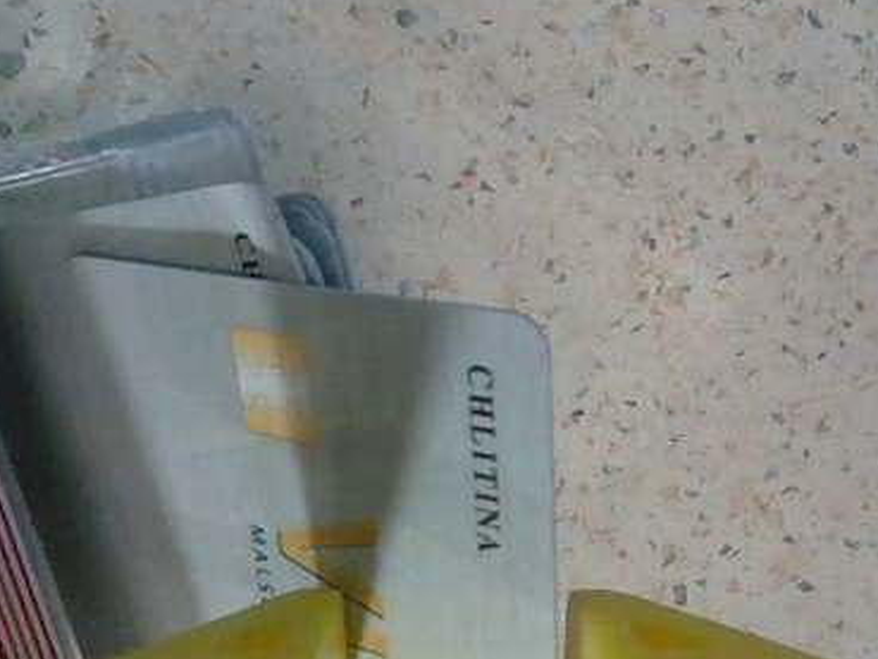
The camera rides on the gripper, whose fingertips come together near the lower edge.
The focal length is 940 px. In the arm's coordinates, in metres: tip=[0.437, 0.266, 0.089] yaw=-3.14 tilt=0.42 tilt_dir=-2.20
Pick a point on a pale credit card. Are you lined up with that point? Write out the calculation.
Pale credit card: pixel (351, 442)
Going straight down, the gripper lands at: (456, 633)
Offset right in the image ≈ -0.010 m
Offset up in the image ≈ 0.022 m
Image right, in the arm's axes = (cos(yaw), sin(yaw)) = (cos(-3.14), sin(-3.14)) = (-1.000, -0.002)
Image up, in the arm's axes = (-sin(yaw), cos(yaw)) = (0.002, -1.000)
Move = offset right × image right + offset up × image up = -0.010 × (-1.000, -0.002) + 0.022 × (0.002, -1.000) = (0.010, -0.022) m
New position = tip + move = (0.437, 0.266) + (0.010, -0.022) = (0.447, 0.244) m
Length of the move = √(0.010² + (-0.022)²) = 0.024 m
Lined up (within 0.02 m)? 0.024 ≥ 0.02, so no
